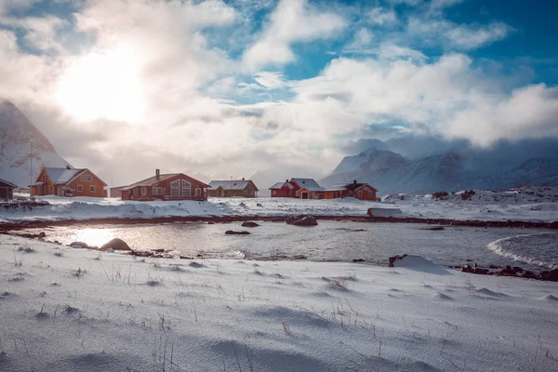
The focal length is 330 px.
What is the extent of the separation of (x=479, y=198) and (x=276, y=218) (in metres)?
38.6

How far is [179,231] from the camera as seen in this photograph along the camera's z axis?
2181cm

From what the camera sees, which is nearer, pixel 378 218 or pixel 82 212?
pixel 82 212

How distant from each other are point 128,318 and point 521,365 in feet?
13.3

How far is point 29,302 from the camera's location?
4.04 meters

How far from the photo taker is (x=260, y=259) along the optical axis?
1217 cm

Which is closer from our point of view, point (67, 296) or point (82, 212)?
point (67, 296)

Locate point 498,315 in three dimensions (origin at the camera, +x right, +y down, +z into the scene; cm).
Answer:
(320, 189, 485)

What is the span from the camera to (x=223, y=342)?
10.4 feet

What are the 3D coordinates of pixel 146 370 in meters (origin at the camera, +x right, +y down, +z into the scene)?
(-1.09, 1.52, 2.73)

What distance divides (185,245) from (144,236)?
14.8 ft

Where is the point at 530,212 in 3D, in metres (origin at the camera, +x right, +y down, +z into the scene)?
(26.75, 2.82, 35.34)

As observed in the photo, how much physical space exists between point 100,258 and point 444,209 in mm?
41170

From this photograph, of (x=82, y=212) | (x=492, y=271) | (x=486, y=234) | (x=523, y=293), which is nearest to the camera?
(x=523, y=293)

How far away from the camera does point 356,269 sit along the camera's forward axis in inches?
349

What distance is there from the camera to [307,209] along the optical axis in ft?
132

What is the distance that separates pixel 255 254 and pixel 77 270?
783cm

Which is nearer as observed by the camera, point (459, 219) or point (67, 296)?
point (67, 296)

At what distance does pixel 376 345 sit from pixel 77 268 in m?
5.82

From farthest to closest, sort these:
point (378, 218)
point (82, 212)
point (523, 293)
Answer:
point (378, 218), point (82, 212), point (523, 293)

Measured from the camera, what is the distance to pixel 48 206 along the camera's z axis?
27.7 metres

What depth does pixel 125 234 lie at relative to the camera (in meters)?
19.4

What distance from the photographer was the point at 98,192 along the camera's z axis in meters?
57.0
